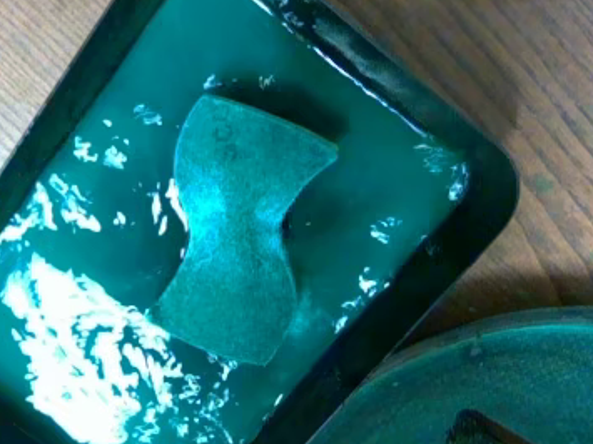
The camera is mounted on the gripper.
Input: Check whether the distance from the camera to point <515, 12> exceeds 14 inches. Return JSON.
Output: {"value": false}
Input: Measured from the camera, is point <109, 15> farther than point <486, 317>? Return JSON.
Output: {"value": false}
Input: point <96, 105> further than 20 inches from cam
Return JSON.
Output: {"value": false}
Input: Measure how far point <515, 12> and point <96, 105> are from each other. Give it in inches. Roughly is fine. Return JSON.
Output: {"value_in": 8}
Input: Give the depth of point <585, 105> relative to the camera. Give it in inches. Roughly is fine. Return JSON.
Output: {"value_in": 11}
Input: Need depth of point <585, 169> from the camera. Give it in inches. Roughly is fine. Return JSON.
Output: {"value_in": 12}
